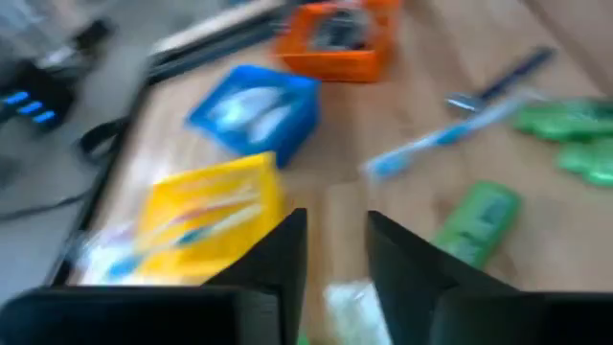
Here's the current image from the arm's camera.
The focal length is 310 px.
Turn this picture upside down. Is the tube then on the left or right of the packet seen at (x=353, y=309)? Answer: left
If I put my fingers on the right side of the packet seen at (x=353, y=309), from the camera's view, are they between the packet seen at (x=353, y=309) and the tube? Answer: yes
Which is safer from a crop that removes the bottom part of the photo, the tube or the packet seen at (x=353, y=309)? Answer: the tube
